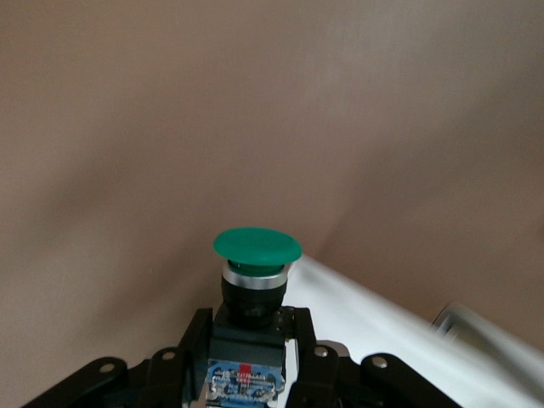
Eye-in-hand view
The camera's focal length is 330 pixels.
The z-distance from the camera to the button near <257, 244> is 14.5 centimeters.
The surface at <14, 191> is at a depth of 32.9 centimeters.
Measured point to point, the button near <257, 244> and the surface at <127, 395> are 7.2 centimeters apart.
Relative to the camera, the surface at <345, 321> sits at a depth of 29.6 centimeters.
